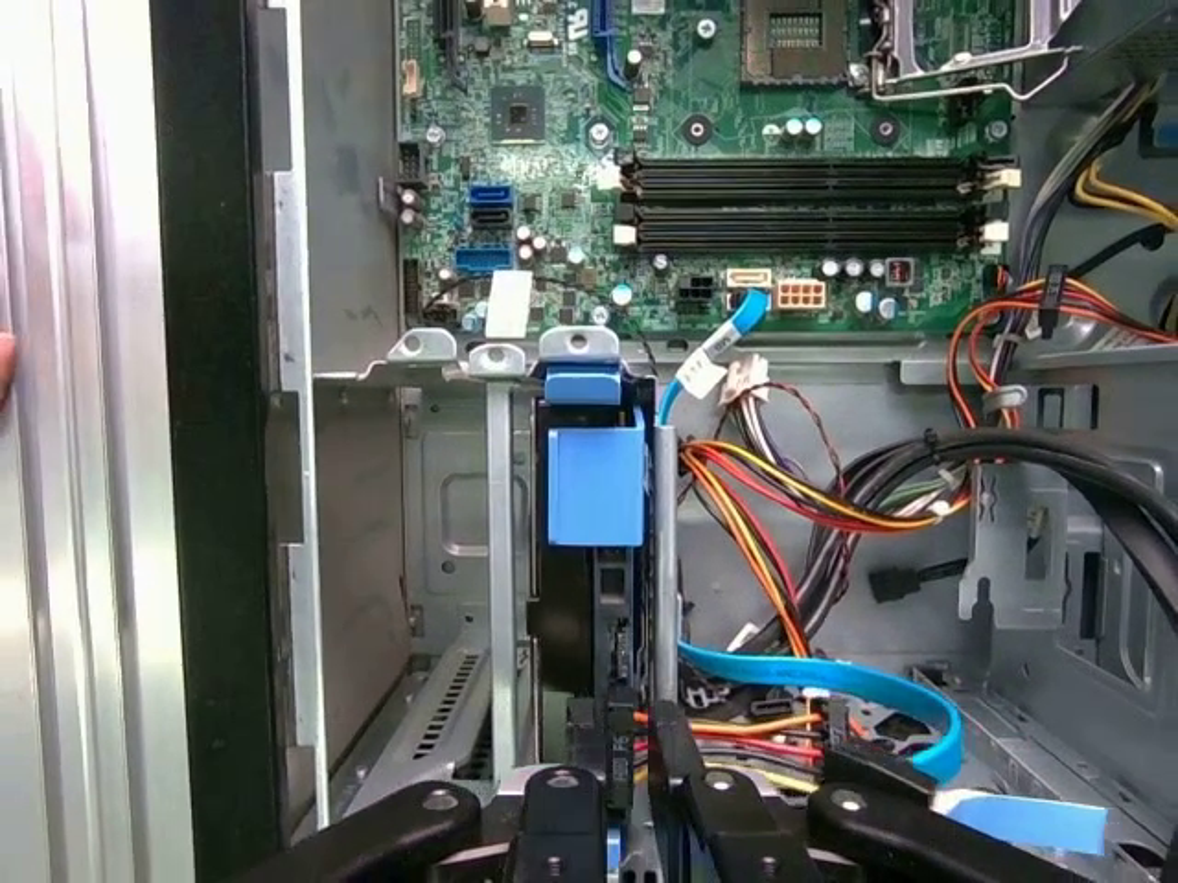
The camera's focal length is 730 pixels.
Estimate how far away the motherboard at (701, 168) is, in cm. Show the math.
Actual size: about 23.7 cm
Endpoints: (396, 168), (1009, 168)
Size in the image = 1009 - 396 = 613 px
Distance from the camera = focal length * actual size / size in the image = 730 * 23.7 / 613 = 28.2 cm
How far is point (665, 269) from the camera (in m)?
0.29
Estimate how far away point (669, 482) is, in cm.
17.2
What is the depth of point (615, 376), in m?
0.16
